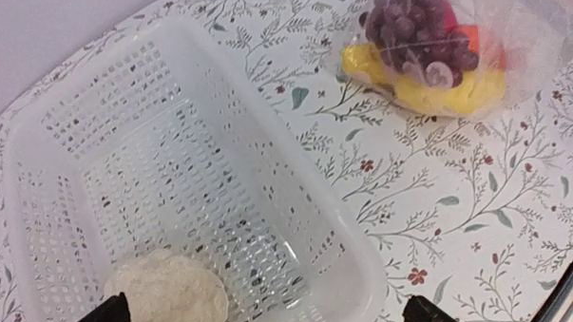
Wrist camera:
If I nudge the cauliflower at (173, 311) away from the dark grapes at (416, 27), which way does it travel in the photo, left or right? Format: JSON
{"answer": "left"}
Horizontally speaking, is the cauliflower at (173, 311) between the dark grapes at (416, 27) and the right edge of the image? Format: JSON
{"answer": "no"}
Compared with the spot now at the image centre, does the white basket at (80, 91) slip out of the picture earlier or later when the camera turns right? Format: JSON
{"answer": "earlier"}
If the camera turned toward the white basket at (80, 91) and badly overshot, from which edge of the view would the white basket at (80, 91) leave, left or right? Format: JSON
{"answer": "right"}
